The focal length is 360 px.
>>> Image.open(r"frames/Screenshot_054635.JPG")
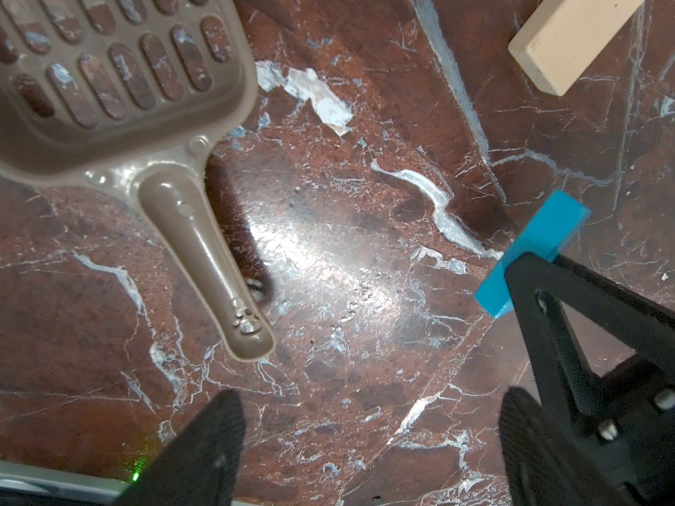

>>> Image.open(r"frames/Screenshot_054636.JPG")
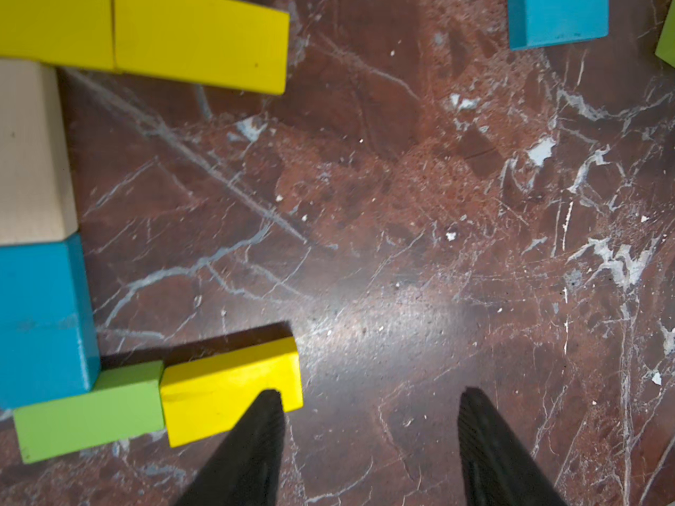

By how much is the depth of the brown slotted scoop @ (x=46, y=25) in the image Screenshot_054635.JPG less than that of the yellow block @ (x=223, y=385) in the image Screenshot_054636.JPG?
5.0 cm.
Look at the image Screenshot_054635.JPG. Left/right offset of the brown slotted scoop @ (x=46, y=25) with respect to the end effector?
Left: 10.4 cm.
